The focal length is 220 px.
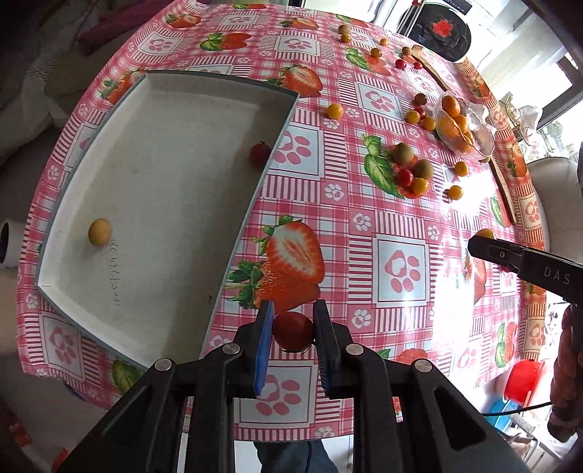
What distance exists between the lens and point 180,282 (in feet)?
0.580

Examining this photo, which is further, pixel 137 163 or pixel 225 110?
pixel 225 110

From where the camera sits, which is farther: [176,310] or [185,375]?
[176,310]

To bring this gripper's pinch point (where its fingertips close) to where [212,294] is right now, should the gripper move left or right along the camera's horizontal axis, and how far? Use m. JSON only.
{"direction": "left", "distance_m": 0.069}

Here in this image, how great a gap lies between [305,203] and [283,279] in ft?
0.246

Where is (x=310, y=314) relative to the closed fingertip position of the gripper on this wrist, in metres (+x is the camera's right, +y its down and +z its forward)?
(0.015, 0.024, 0.064)

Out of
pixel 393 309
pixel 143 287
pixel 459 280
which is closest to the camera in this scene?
pixel 143 287

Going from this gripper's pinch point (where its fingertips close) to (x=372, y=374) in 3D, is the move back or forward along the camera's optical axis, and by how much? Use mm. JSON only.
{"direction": "back", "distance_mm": 70}

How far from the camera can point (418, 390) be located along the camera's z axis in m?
0.052

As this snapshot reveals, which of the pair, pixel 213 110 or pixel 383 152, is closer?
pixel 213 110

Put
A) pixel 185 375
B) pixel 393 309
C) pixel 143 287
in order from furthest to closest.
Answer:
pixel 393 309 → pixel 143 287 → pixel 185 375

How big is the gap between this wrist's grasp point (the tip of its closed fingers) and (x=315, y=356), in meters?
0.088

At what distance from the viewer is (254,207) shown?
8.01 inches

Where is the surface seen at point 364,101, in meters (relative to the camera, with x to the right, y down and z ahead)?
(0.099, -0.207, 0.257)

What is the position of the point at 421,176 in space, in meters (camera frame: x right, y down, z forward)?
(0.154, -0.087, 0.229)

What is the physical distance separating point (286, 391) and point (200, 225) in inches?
6.71

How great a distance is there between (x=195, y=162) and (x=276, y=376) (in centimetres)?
21.9

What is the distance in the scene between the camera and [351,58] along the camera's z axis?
28.1 centimetres

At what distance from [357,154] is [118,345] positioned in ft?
1.029

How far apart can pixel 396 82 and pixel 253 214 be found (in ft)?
1.149

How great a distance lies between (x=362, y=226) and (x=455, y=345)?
200mm

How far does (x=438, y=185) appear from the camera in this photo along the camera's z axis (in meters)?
0.249

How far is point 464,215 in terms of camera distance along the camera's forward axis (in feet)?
0.819

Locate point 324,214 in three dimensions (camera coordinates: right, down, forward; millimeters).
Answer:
(30, -33, 214)

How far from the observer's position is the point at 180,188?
0.191m

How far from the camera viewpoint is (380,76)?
11.06 inches

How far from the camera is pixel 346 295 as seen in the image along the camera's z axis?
8.00 inches
